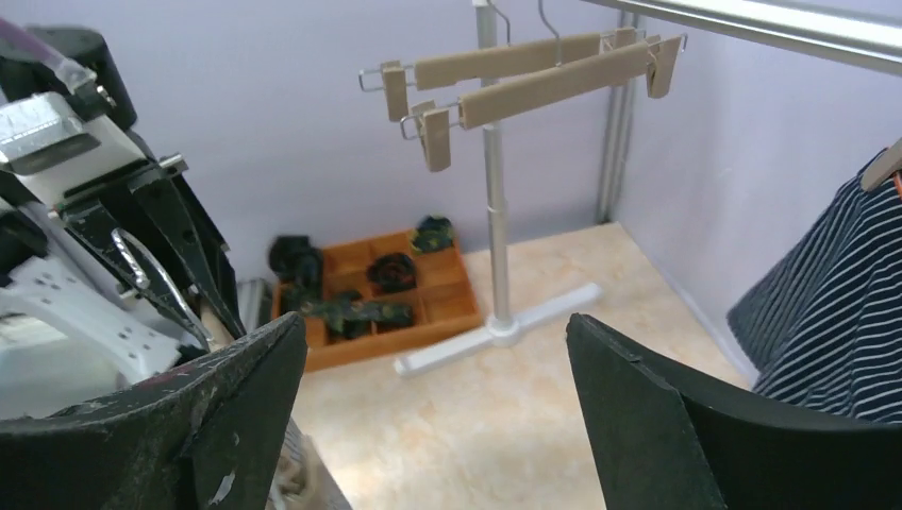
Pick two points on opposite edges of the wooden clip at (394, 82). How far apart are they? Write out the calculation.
True size ≈ 5.3 cm
Edge pixels: (391, 61), (401, 119)
Size in the image = √((401 - 391)² + (119 - 61)²) = 59 px
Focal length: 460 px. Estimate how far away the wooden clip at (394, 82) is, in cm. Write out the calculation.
Distance from the camera = focal length × true size / size in the image = 460 × 5.3 / 59 = 41.3 cm
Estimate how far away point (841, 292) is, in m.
0.288
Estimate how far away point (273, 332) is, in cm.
12.1
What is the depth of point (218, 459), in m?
0.090
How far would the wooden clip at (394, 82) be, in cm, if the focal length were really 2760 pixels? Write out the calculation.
Distance from the camera = focal length × true size / size in the image = 2760 × 5.3 / 59 = 247.9 cm
